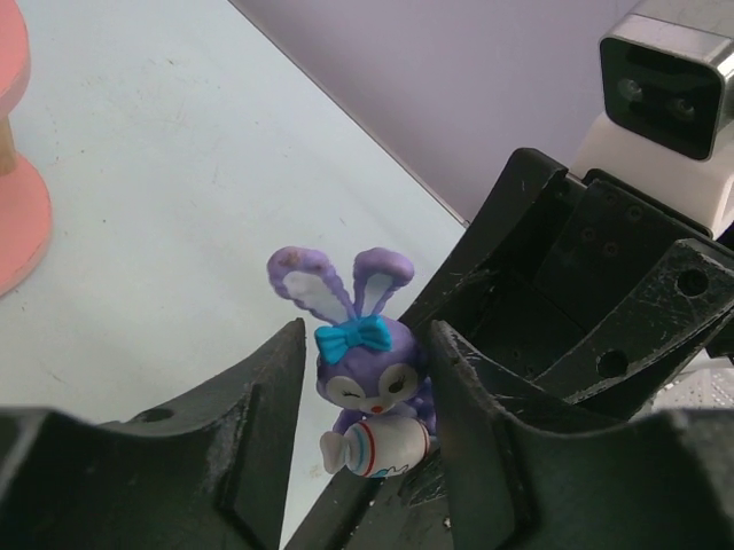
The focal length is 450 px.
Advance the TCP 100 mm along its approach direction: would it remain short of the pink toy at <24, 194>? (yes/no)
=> yes
